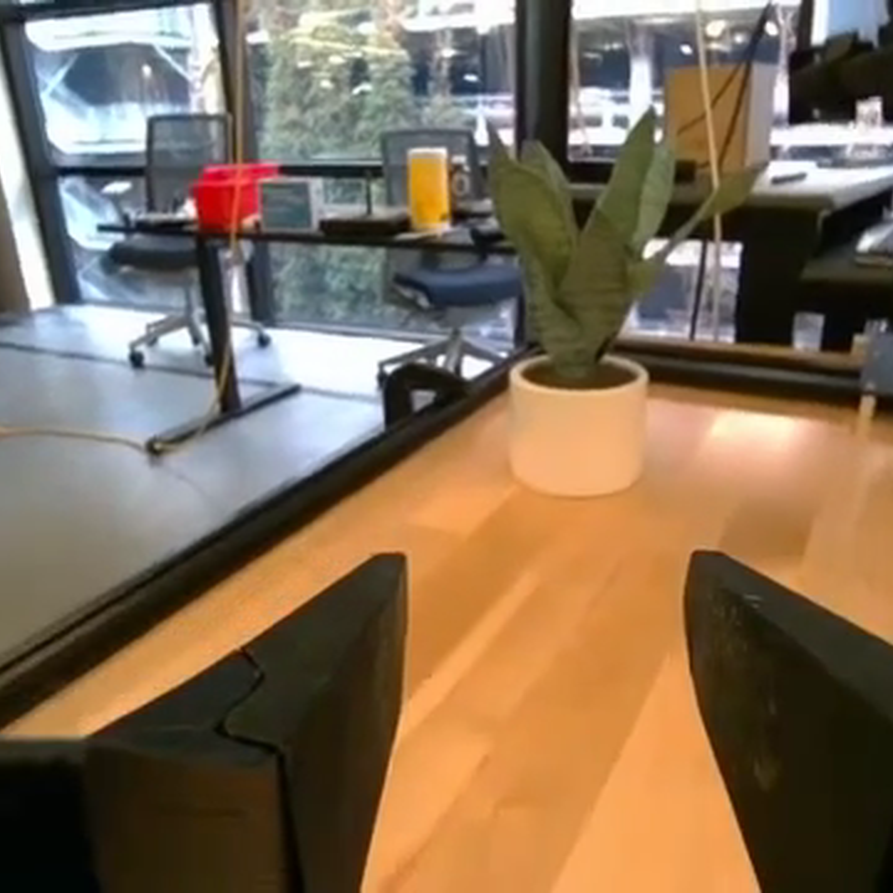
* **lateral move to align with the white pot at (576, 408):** 52mm to the right
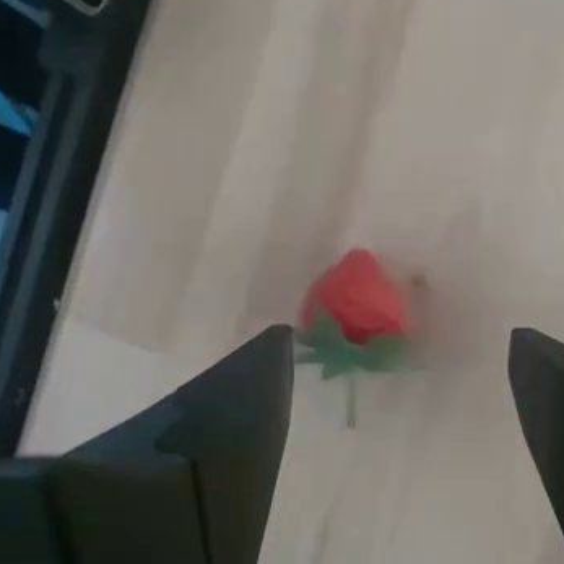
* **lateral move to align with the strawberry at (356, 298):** 11mm to the left
